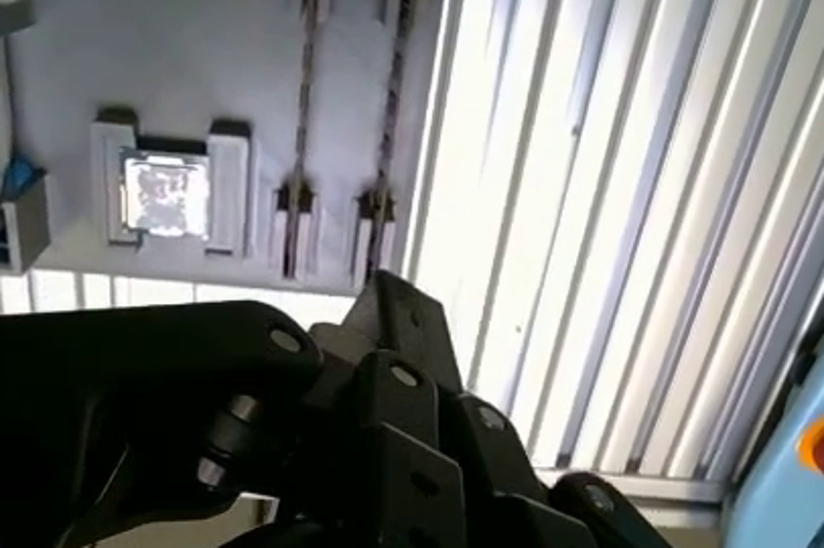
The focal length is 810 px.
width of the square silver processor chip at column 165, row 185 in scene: 0.037 m
